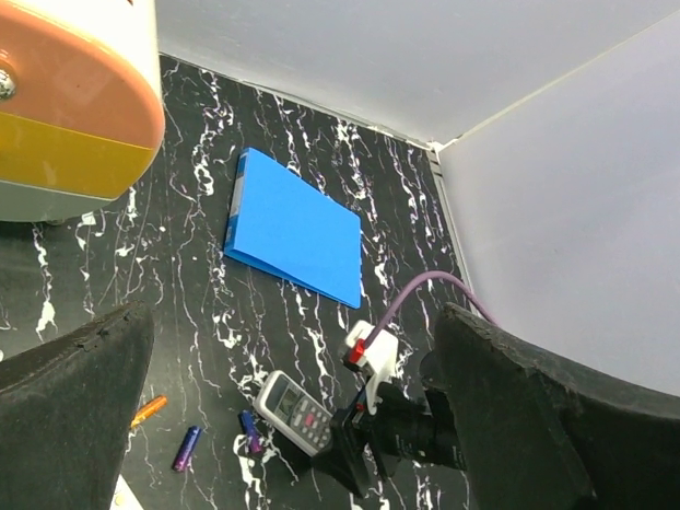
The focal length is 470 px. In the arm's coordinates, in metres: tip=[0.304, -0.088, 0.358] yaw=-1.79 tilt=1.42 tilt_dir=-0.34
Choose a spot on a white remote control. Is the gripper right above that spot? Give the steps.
White remote control: pixel (293, 412)
Going straight down, the gripper lands at: (31, 428)
Gap right in the picture ≈ 0.266 m
Gap up in the picture ≈ 0.042 m
Picture right, in the arm's axes = (cos(yaw), sin(yaw)) = (cos(-1.79), sin(-1.79)) = (-0.217, -0.976)
Picture up, in the arm's axes = (-sin(yaw), cos(yaw)) = (0.976, -0.217)
Move = gap right × picture right + gap up × picture up = 0.266 × (-0.217, -0.976) + 0.042 × (0.976, -0.217) = (-0.017, -0.269) m
Target = tip + move = (0.304, -0.088) + (-0.017, -0.269) = (0.287, -0.357) m
Length of the move = √((-0.017)² + (-0.269)²) = 0.270 m
Lined up (within 0.02 m)? 0.270 ≥ 0.02, so no
